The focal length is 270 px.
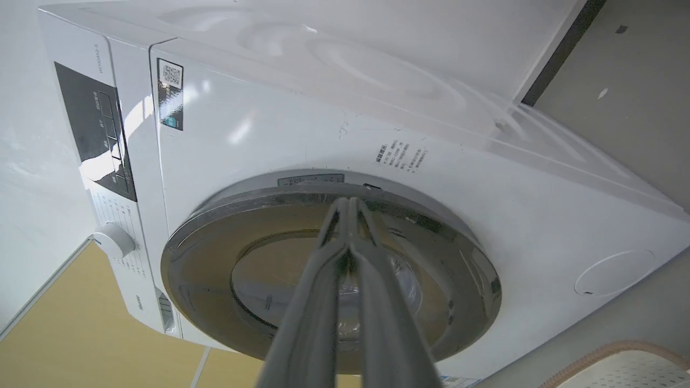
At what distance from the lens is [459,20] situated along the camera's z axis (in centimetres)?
62.0

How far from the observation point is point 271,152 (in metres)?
0.276

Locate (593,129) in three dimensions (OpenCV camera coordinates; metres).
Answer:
(0.532, -0.129, 0.545)

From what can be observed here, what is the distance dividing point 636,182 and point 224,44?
609 millimetres

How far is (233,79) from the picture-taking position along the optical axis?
9.19 inches

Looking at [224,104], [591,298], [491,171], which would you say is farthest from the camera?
[591,298]

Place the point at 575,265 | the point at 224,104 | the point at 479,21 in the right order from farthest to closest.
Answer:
the point at 479,21, the point at 575,265, the point at 224,104

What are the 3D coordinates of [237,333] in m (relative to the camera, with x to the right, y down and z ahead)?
(-0.191, 0.259, 0.472)

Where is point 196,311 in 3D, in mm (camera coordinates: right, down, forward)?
(-234, 193, 414)

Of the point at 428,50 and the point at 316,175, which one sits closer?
the point at 316,175

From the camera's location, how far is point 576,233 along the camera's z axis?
0.334 meters

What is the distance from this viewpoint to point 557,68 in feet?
2.216

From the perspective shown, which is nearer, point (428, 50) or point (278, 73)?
point (278, 73)

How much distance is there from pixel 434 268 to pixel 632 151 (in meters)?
0.465

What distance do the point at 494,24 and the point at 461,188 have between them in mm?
561

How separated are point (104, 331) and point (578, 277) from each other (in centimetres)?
133.9

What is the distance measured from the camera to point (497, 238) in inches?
13.42

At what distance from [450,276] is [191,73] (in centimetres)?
35.7

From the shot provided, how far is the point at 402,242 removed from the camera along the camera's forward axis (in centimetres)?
30.5

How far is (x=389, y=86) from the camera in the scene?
37.5 centimetres

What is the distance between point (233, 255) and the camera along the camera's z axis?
0.354 m

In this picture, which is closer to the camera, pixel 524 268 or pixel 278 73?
pixel 278 73

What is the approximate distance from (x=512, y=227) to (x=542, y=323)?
28.1 centimetres
